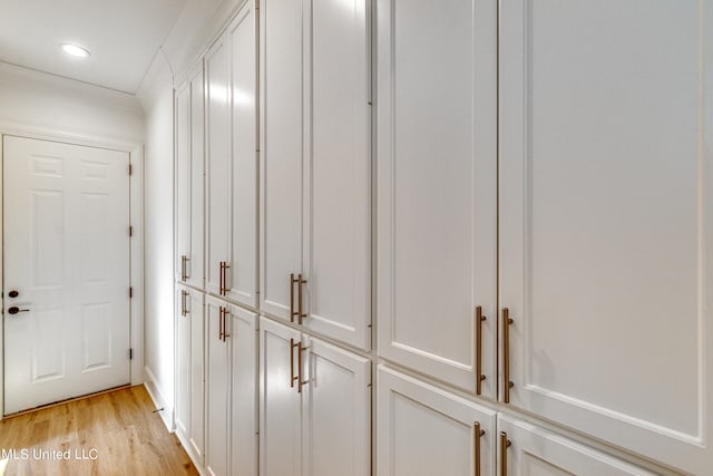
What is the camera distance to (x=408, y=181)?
84 cm

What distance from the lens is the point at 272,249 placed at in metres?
1.36

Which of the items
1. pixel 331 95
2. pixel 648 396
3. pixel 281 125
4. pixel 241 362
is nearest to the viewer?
pixel 648 396

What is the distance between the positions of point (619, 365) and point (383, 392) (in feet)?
1.83

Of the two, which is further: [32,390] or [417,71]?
[32,390]

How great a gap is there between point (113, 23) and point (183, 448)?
283 centimetres

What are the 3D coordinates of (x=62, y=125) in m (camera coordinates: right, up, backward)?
(-2.51, 0.96, -2.90)

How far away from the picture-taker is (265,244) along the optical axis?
4.59 ft

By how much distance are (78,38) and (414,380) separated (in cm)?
300

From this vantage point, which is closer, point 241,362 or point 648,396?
point 648,396

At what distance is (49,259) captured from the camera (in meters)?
2.86

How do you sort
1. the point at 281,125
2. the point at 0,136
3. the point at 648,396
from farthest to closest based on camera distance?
the point at 0,136
the point at 281,125
the point at 648,396

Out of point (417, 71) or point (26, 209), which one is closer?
point (417, 71)

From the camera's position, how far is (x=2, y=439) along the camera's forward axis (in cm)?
241

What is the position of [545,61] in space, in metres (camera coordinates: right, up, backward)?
(0.34, 0.32, -0.61)

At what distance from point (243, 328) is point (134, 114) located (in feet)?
9.27

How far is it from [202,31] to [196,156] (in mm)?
719

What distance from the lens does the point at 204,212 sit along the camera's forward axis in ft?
6.50

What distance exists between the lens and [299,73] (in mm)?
1206

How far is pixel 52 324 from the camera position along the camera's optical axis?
2.88 m

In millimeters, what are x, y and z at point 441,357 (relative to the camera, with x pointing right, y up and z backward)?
(194, -271, -771)

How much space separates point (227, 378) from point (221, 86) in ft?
4.94

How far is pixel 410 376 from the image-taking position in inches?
33.8
